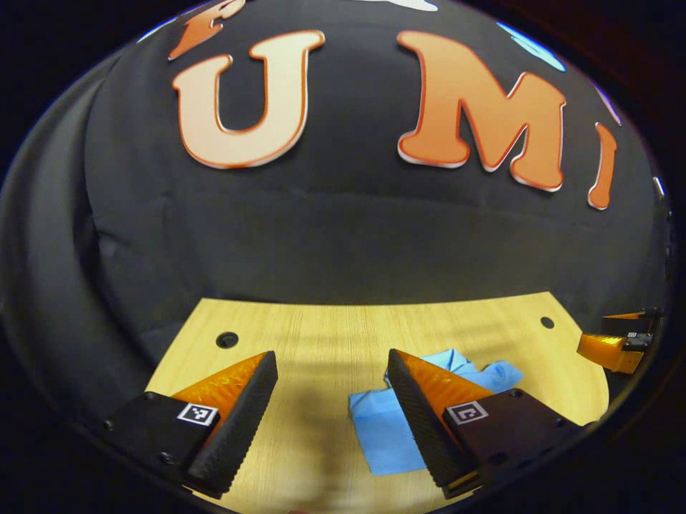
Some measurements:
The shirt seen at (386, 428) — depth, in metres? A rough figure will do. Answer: 0.27
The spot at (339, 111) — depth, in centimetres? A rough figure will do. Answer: 26
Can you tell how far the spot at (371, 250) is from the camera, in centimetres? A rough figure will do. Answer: 42
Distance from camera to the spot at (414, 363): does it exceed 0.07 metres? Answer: yep
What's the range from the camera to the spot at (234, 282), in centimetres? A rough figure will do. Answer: 47
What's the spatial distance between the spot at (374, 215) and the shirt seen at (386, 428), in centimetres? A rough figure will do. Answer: 41
